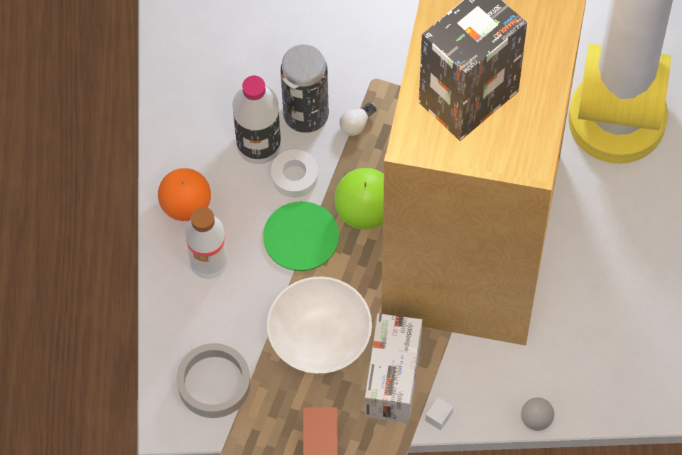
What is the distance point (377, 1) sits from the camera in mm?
3288

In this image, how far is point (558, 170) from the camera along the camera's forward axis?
3.172 meters

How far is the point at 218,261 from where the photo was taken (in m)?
3.071

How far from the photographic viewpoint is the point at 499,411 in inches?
119.02

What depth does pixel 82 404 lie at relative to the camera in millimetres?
3899

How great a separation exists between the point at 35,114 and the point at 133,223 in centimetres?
28.0

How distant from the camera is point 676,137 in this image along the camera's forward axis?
125.68 inches

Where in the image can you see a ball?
(537, 414)

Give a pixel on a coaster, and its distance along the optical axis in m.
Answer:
[300,236], 3.128 m

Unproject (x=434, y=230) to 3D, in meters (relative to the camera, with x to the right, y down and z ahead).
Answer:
(0.112, 0.004, 2.804)

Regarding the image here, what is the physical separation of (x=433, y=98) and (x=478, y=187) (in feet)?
0.381

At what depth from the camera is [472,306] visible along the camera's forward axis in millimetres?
2983

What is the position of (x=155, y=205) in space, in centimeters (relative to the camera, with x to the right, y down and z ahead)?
(-25.0, -2.9, 315.4)

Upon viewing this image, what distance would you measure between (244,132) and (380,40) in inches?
10.84

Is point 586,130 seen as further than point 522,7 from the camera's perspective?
Yes

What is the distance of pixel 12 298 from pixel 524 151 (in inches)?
60.49

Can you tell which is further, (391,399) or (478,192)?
(391,399)

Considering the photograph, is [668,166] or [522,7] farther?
[668,166]

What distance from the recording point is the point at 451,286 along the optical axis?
115.79 inches
